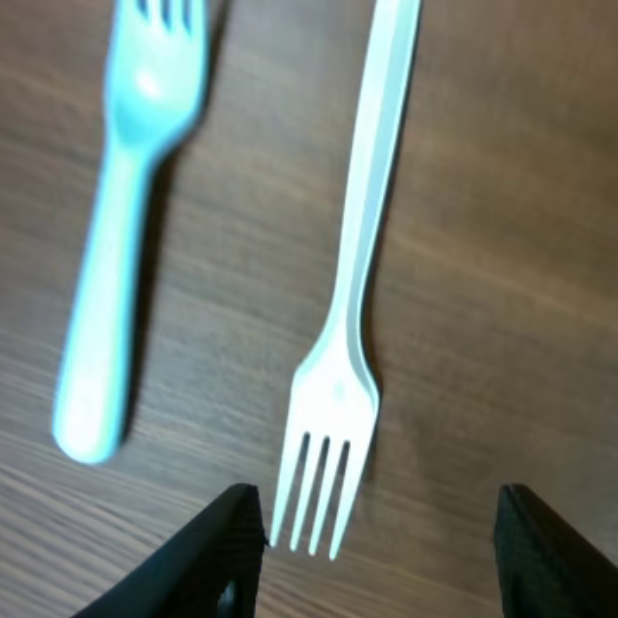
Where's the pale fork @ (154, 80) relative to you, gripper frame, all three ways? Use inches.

left by 2.4 in / up by 2.5 in / forward by 3.5 in

